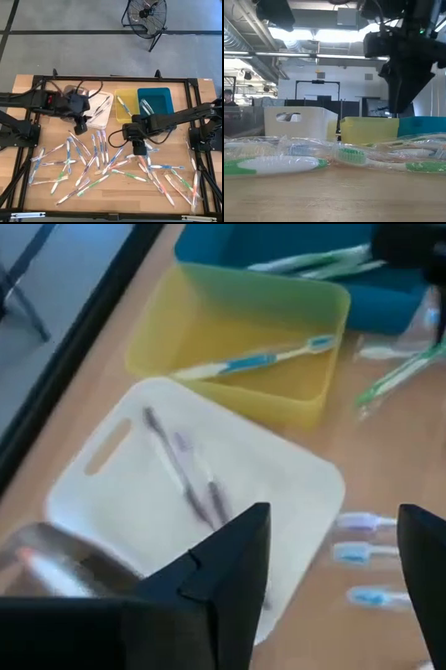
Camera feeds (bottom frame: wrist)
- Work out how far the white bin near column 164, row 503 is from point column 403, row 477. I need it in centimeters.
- About 21.9 cm apart.
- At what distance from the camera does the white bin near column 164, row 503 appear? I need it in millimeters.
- That's 382 mm.
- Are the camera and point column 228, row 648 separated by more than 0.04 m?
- Yes
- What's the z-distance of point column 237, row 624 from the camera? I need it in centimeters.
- 7.3 cm from the camera.
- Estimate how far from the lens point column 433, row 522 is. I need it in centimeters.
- 8.4 cm, roughly.
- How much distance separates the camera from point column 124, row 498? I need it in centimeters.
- About 39.1 cm from the camera.
